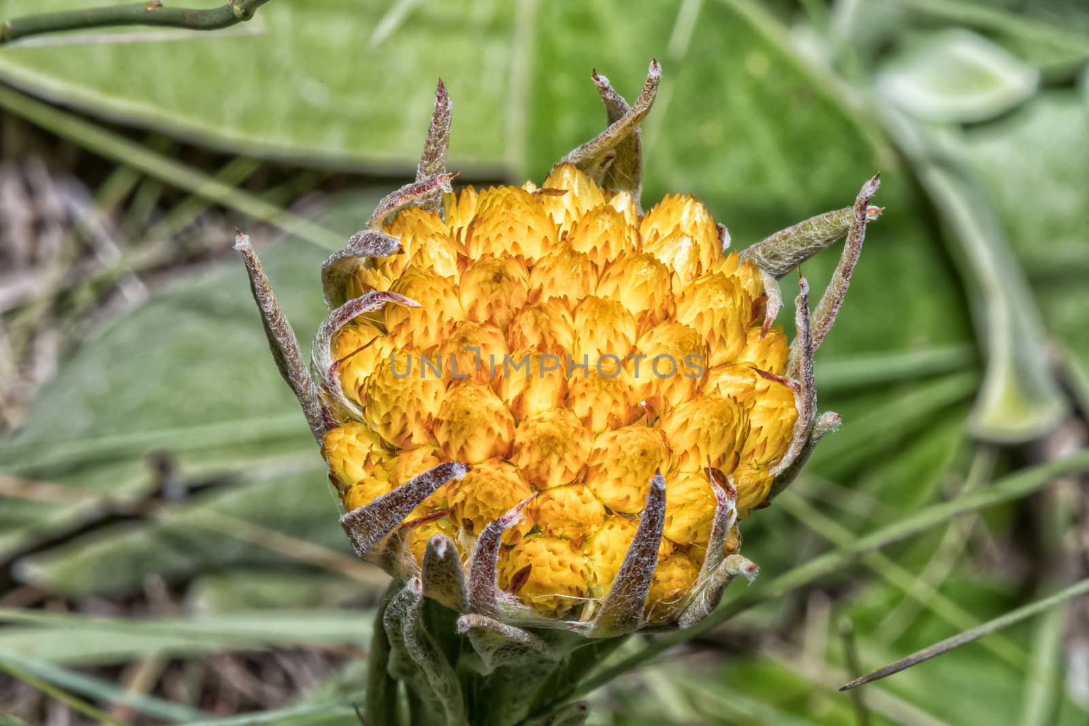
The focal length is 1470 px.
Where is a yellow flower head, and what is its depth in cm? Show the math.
Pixel: (561, 384)
Edges: (299, 397), (809, 371)
Size in the image = √((809 − 299)² + (397 − 371)²) = 511 px
Physical size ≈ 3.6 cm
Distance from the camera = focal length × physical size / size in the image = 1470 × 3.6 / 511 = 10.4 cm
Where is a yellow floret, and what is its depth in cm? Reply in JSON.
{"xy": [682, 237], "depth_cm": 11.1}
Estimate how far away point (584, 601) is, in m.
0.10
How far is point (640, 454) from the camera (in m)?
0.10
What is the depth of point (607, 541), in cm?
10.1
